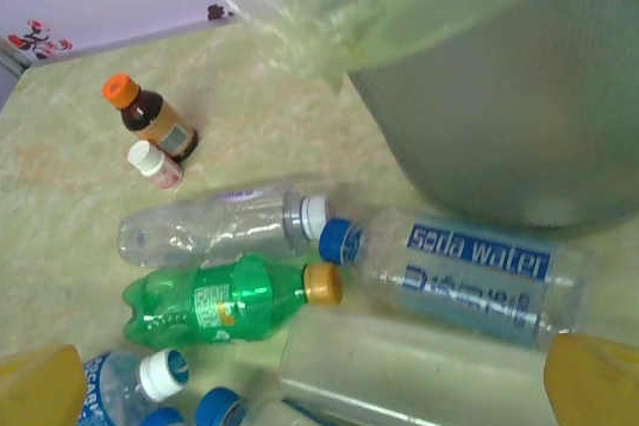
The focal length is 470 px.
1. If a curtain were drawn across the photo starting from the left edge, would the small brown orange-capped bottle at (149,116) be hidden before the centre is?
Yes.
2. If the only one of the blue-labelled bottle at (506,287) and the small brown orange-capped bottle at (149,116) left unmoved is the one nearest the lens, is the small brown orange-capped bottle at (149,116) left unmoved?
No.
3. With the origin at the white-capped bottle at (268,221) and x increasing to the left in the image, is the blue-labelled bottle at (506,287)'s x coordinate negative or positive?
Negative.
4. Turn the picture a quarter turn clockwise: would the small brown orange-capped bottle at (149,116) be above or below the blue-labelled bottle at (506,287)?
Above.
